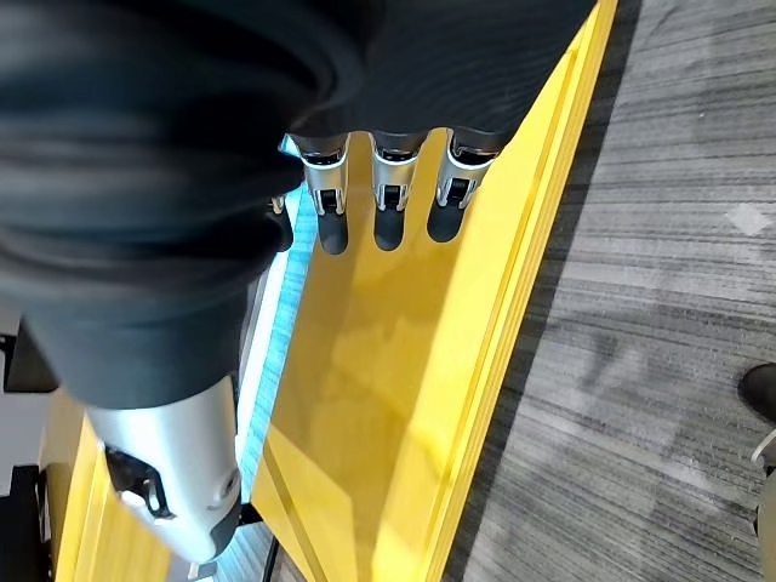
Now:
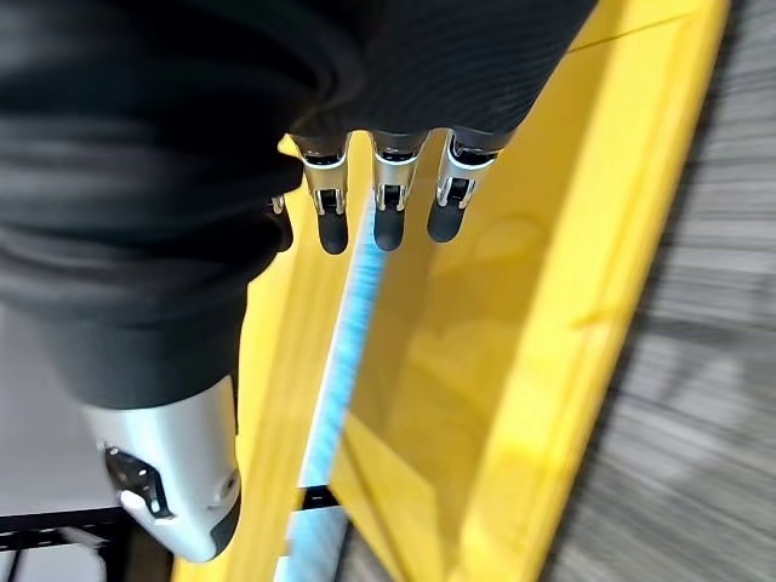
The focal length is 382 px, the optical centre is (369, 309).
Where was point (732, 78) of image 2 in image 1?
[616, 108]
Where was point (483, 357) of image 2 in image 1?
[398, 360]
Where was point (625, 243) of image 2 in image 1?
[517, 253]
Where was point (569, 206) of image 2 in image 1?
[471, 219]
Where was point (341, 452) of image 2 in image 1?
[263, 465]
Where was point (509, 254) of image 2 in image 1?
[421, 262]
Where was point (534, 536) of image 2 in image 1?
[443, 532]
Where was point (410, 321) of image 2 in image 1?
[331, 328]
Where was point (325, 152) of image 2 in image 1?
on the gripper
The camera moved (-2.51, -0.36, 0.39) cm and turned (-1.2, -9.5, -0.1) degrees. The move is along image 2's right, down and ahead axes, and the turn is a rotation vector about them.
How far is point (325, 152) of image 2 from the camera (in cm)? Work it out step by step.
In image 1: it moves with the camera, so can't triangulate
Depth ≈ 12.8 cm
